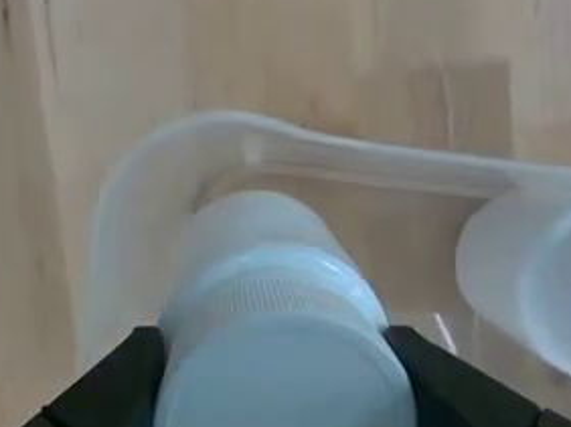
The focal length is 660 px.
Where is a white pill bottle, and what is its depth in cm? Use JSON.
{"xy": [258, 296], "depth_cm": 8.8}
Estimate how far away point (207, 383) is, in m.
0.082
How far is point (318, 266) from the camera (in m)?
0.101
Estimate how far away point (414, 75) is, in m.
0.184
